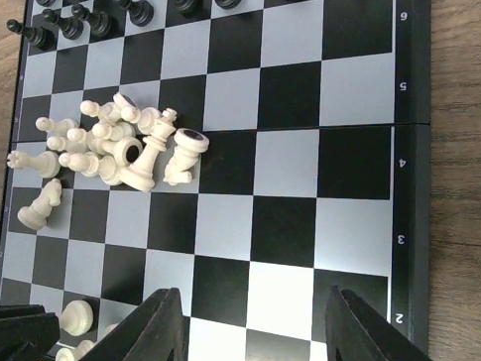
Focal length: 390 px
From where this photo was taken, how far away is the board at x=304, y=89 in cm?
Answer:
About 18 cm
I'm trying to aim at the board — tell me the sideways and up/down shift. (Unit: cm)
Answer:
Right by 2 cm / up by 3 cm
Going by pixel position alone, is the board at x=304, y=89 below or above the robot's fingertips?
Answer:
Above
